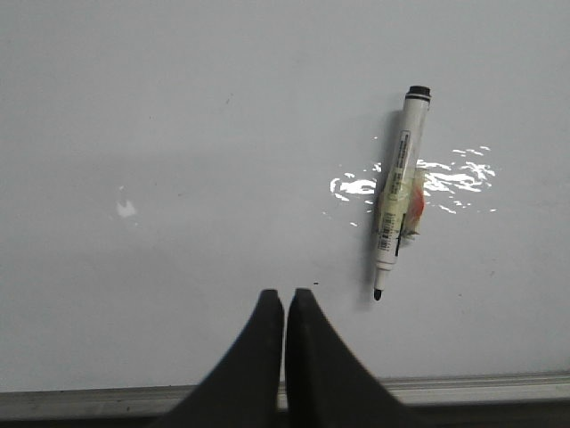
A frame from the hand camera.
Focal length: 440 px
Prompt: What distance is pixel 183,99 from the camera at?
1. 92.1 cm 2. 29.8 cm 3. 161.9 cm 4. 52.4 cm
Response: 2.

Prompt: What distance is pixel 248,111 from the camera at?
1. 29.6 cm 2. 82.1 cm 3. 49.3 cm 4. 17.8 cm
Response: 1.

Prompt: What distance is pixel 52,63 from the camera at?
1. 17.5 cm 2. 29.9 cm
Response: 2.

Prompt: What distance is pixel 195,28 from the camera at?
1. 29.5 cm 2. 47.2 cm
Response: 1.

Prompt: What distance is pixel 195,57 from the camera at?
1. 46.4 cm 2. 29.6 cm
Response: 2.

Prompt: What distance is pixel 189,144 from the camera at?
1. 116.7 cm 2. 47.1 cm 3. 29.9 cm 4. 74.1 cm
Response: 3.

